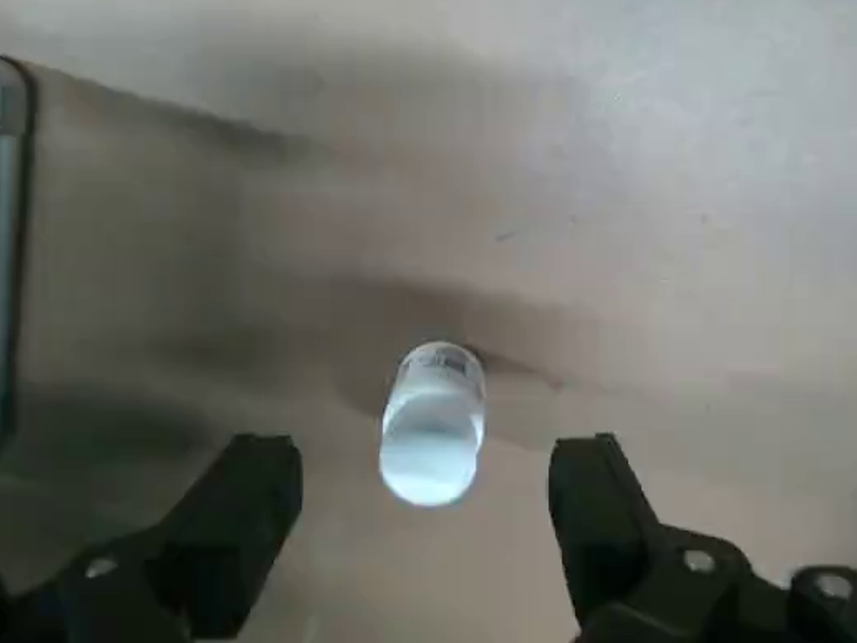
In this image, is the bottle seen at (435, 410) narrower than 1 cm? No
